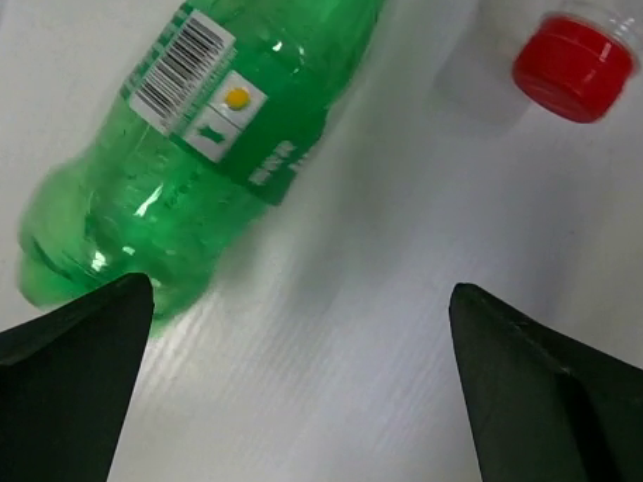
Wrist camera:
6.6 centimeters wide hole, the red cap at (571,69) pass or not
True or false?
true
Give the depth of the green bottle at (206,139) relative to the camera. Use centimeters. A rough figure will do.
15 centimeters
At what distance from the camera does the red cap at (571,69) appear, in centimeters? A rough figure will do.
15 centimeters
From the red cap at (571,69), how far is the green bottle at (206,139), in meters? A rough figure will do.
0.10 meters
